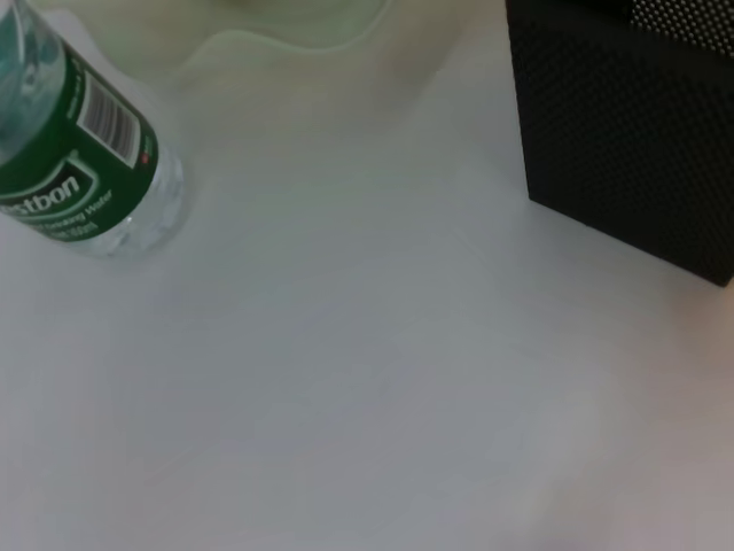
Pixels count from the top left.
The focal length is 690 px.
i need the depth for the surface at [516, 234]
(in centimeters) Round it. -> Approx. 25 cm
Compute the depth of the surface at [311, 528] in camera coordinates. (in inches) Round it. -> Approx. 9 in
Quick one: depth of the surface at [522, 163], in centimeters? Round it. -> Approx. 26 cm
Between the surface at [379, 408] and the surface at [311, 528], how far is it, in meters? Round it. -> Approx. 0.04 m
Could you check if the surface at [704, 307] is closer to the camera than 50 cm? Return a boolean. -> True
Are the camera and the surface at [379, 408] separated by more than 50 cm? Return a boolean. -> False
